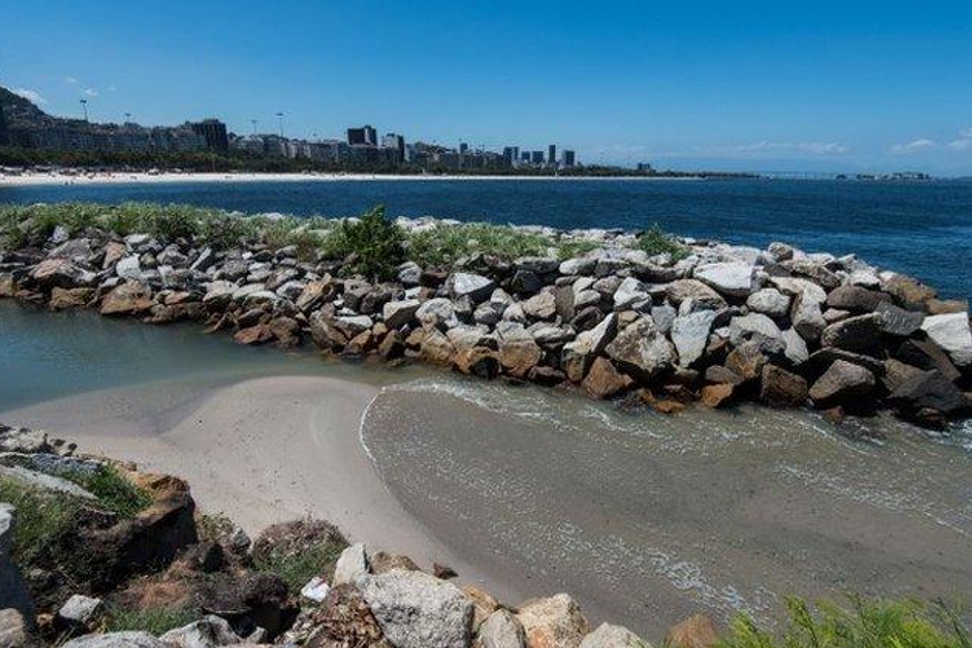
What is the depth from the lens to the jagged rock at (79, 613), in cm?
397.1
